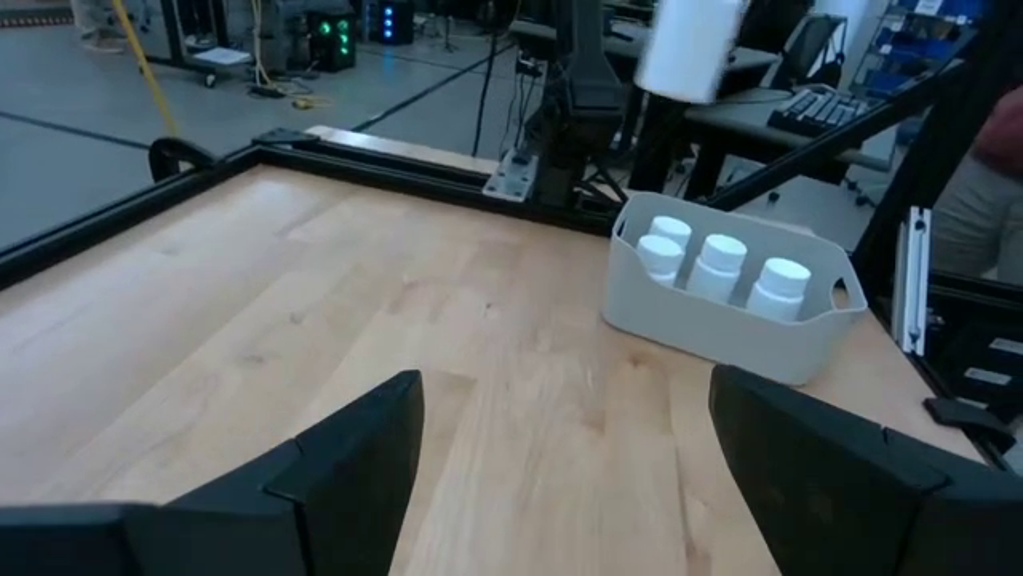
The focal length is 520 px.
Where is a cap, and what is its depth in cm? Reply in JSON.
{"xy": [659, 250], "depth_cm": 41.6}
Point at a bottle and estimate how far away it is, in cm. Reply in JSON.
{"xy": [779, 288], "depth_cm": 41.6}
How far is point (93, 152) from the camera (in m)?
2.503
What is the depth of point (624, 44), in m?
1.056
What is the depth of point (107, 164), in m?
2.430
